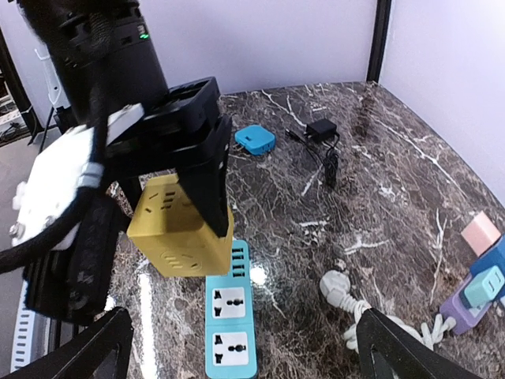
Give me the width of the black adapter located at <319, 130>, please. In millimeters, please. No need to be exact. Say it as you would aloud.
forty-one millimetres

Of the two, the blue extension socket located at <230, 339> and the black adapter located at <319, 130>, which one is farther back?
the black adapter

